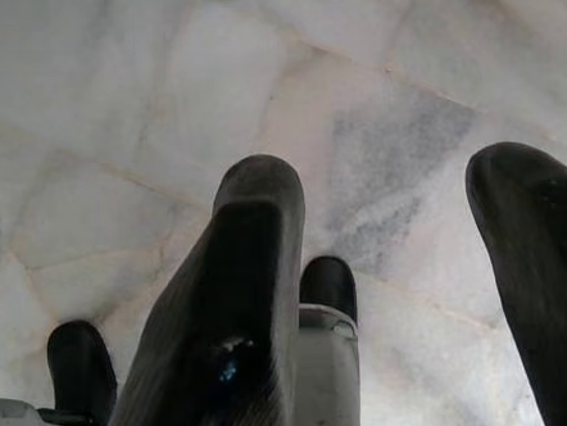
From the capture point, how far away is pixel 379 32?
2.127ft

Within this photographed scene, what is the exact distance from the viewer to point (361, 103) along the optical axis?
2.130 feet

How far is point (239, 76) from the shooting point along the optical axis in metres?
0.67

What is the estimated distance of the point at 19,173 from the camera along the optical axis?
0.70 m

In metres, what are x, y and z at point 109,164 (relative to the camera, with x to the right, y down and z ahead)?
(-0.221, -0.063, 0.688)

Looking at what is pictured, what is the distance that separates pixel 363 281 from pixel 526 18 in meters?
0.40

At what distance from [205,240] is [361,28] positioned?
63.4cm

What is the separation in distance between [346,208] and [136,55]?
13.38 inches

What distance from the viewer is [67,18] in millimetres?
701

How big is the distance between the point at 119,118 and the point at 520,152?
0.66m

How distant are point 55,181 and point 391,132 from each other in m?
0.44

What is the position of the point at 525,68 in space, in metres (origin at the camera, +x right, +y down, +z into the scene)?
(0.309, -0.184, 0.625)

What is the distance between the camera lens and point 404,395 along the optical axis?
63.6 cm

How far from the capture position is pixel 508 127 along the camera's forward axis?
626 mm

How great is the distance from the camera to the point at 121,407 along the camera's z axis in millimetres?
72

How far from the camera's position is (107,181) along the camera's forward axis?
27.10 inches

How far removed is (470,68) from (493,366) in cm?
37.2

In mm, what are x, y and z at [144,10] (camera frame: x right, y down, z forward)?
(-182, -267, 688)
